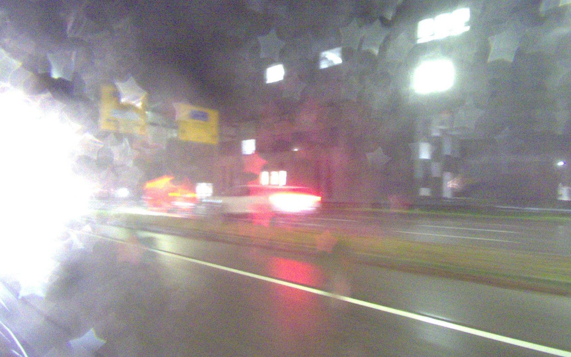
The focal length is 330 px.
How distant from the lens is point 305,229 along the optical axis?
1081 cm

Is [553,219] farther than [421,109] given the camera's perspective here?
No

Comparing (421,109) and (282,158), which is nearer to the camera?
(421,109)

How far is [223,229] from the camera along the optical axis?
9526 mm

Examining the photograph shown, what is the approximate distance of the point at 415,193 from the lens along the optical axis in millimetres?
27420

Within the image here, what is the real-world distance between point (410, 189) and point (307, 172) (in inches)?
415

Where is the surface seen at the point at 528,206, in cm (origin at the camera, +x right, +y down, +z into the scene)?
(1650, 182, 2271)

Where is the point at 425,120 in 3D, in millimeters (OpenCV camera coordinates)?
(12083, -4886, 28714)

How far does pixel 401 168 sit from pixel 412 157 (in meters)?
1.26

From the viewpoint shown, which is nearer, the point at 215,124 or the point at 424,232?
the point at 424,232

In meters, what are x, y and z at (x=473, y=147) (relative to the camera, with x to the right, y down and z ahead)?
(23.02, -3.64, 40.87)

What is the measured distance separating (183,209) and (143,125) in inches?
287

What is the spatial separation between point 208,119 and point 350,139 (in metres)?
13.1

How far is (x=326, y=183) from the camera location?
33.0 m

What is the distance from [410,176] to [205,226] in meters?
21.7

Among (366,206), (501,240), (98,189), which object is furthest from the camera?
(98,189)

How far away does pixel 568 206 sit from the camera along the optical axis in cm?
2138

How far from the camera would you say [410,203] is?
2758cm

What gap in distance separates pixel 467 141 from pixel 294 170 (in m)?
22.7

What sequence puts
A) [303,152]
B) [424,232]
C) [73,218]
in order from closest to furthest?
1. [424,232]
2. [73,218]
3. [303,152]

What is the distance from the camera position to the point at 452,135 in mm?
37314

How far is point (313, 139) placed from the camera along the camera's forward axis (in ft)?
111

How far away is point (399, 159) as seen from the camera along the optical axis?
28.3m
